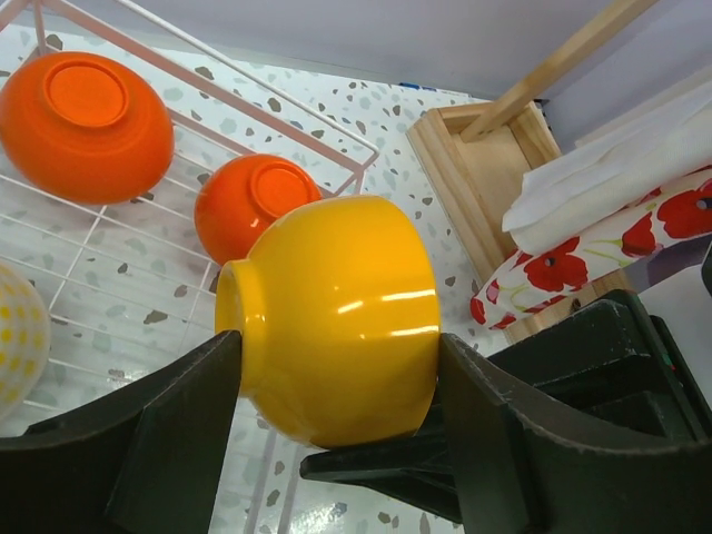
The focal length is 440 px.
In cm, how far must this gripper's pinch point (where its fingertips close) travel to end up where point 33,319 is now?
21.1

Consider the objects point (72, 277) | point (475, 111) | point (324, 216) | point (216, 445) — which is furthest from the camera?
point (475, 111)

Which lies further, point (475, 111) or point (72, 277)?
point (475, 111)

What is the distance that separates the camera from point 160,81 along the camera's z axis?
0.42m

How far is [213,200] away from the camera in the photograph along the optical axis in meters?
0.32

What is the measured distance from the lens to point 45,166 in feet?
0.92

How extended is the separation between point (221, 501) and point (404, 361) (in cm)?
27.5

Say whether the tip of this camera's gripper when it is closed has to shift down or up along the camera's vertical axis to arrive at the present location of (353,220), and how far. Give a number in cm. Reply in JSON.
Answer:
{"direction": "up", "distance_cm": 4.1}

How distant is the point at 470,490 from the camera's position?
0.335ft

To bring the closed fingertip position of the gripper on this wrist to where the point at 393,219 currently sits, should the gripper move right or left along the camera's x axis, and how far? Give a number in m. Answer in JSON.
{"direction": "right", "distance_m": 0.019}

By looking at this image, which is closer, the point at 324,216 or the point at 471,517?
the point at 471,517

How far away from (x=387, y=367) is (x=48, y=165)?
0.28m

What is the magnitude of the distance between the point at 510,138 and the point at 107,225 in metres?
0.58

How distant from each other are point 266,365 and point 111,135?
0.757 ft

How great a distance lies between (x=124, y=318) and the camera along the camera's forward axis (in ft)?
1.11

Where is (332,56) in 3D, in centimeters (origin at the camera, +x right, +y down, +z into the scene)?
(-4.0, -27.7, 55.7)

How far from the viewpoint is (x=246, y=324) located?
0.14m

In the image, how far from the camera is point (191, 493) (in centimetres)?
10.1

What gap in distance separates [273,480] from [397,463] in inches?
9.73

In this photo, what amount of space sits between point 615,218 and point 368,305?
0.936 feet

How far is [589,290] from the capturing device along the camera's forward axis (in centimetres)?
60.2

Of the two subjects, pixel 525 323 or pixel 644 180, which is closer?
pixel 644 180

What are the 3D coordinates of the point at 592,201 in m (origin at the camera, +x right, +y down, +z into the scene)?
(0.179, -0.053, 0.336)

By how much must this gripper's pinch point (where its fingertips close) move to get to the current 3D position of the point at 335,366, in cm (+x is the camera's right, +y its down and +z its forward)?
(0.0, 0.5, -1.5)

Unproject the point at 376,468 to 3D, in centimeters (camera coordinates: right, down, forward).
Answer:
(0.5, 6.9, 15.1)

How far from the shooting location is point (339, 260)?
0.447 feet

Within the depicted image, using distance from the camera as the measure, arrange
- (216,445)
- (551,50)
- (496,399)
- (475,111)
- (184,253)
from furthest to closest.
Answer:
1. (551,50)
2. (475,111)
3. (184,253)
4. (216,445)
5. (496,399)
